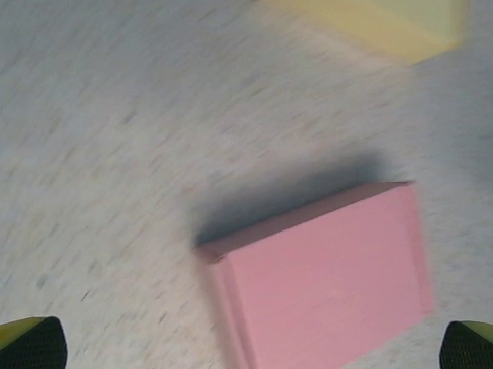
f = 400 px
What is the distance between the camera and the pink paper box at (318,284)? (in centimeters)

24.5

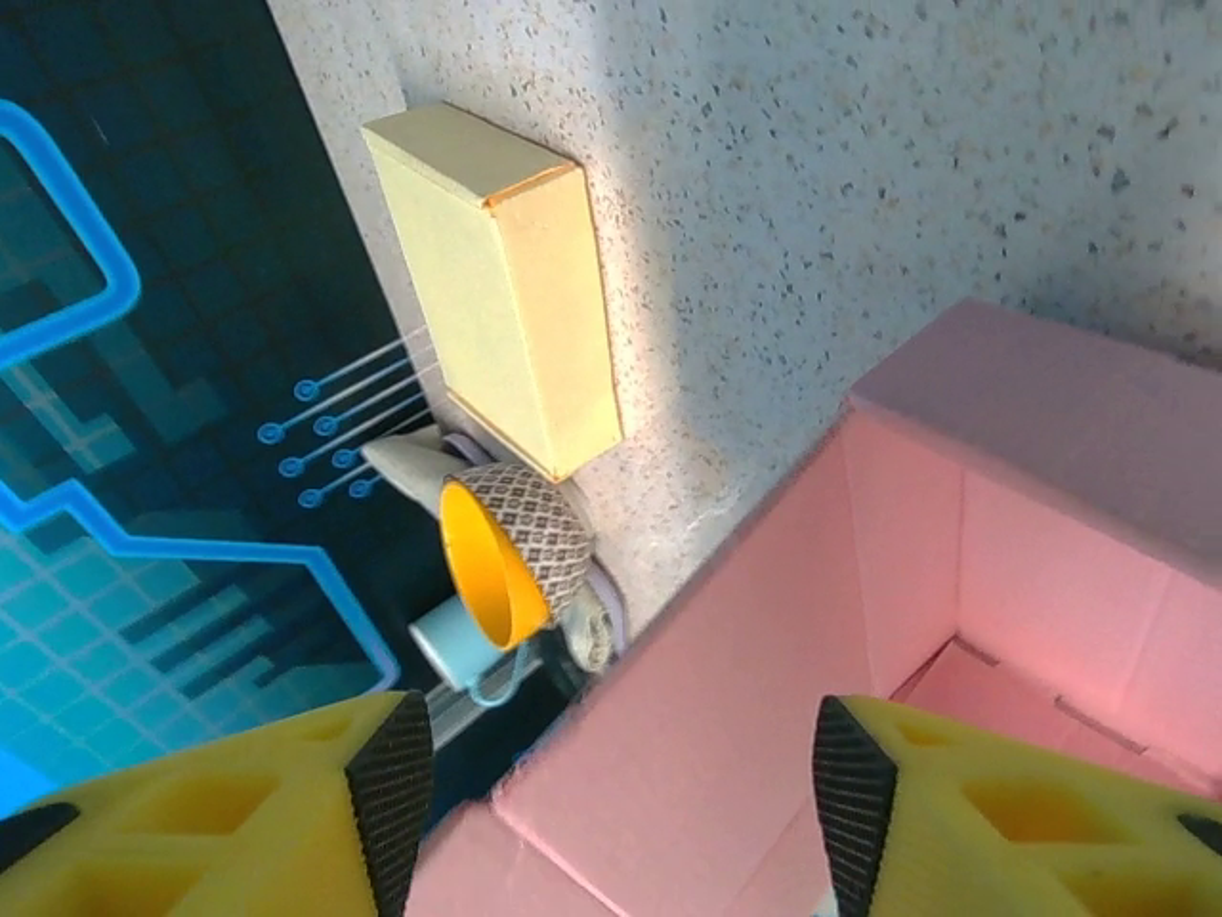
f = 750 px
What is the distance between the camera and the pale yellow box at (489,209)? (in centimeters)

26.8

